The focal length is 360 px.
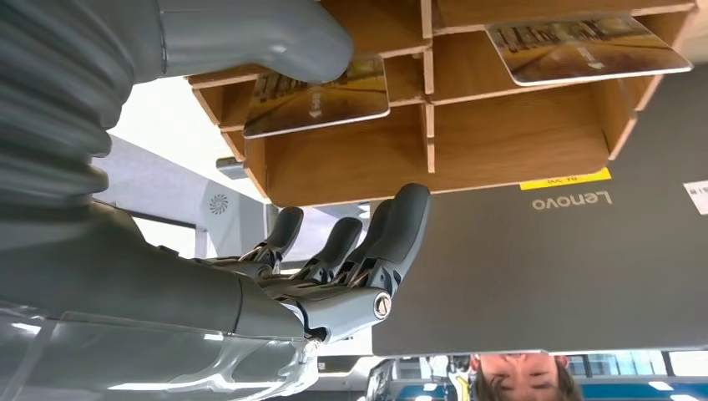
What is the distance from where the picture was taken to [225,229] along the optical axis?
153.7 centimetres

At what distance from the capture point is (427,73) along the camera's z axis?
0.157 meters

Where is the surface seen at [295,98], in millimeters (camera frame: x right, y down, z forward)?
(-23, -42, 142)

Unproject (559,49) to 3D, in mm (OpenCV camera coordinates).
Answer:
(74, -56, 128)

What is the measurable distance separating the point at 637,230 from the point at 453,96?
0.227 meters

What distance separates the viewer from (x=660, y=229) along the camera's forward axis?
0.278 metres

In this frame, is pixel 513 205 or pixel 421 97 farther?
pixel 513 205

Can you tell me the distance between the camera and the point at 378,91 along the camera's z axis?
136mm

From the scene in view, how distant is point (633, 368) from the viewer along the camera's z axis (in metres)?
4.609

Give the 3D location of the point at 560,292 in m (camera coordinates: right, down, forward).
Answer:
(0.161, 0.068, 0.277)

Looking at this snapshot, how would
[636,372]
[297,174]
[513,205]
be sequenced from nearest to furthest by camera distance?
[297,174] → [513,205] → [636,372]

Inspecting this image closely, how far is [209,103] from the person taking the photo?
17.1cm

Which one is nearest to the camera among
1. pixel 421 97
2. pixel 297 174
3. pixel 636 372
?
pixel 421 97

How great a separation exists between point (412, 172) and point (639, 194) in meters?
0.219

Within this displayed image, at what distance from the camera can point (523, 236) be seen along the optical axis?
1.011 ft

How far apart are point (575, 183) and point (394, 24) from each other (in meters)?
0.251

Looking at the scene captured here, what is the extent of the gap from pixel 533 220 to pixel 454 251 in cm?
7.2

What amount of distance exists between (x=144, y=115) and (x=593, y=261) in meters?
0.436

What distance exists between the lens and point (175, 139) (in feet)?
1.392

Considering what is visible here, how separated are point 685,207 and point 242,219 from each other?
1451 mm

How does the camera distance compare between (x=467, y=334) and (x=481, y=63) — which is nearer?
(x=481, y=63)

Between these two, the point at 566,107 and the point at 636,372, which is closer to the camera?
the point at 566,107

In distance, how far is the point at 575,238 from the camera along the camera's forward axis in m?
0.294
